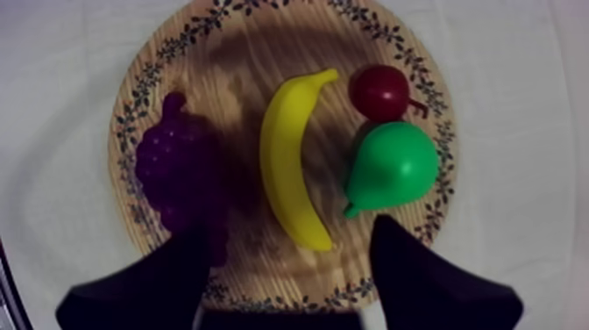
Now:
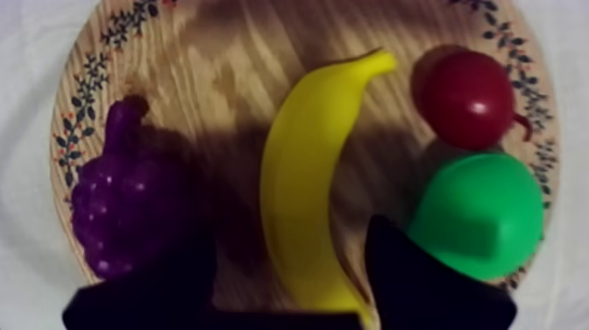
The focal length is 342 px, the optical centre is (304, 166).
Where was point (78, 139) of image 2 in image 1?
[134, 118]
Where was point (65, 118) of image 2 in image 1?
[125, 104]
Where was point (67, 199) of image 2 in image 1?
[120, 161]
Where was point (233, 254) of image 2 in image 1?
[236, 199]
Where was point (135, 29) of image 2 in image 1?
[180, 50]
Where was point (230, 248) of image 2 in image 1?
[235, 195]
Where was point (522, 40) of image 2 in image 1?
[422, 58]
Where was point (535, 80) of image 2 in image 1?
[432, 83]
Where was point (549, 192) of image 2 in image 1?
[451, 158]
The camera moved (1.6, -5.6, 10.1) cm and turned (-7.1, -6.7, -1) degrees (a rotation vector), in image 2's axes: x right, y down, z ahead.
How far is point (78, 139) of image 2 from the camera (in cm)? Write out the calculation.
Match in image 1: (134, 118)
Lens distortion: too large to triangulate
Depth ≈ 15.4 cm
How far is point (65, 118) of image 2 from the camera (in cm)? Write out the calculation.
Match in image 1: (125, 104)
Lens distortion: too large to triangulate
Depth ≈ 15.1 cm
